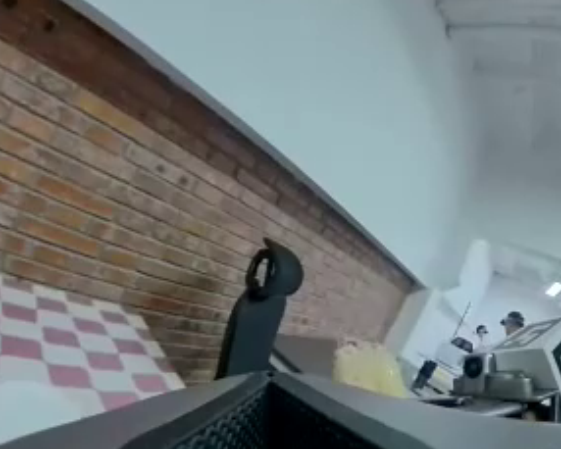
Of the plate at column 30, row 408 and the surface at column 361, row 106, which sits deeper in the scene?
It would be the surface at column 361, row 106.

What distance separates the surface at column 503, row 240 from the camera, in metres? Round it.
Maybe 2.33 metres.

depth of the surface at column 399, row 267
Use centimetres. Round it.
227 centimetres from the camera.

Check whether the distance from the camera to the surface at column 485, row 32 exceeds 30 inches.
yes

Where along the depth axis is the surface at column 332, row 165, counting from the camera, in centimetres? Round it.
Depth: 112 centimetres.

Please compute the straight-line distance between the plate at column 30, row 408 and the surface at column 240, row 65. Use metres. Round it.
approx 0.88 metres

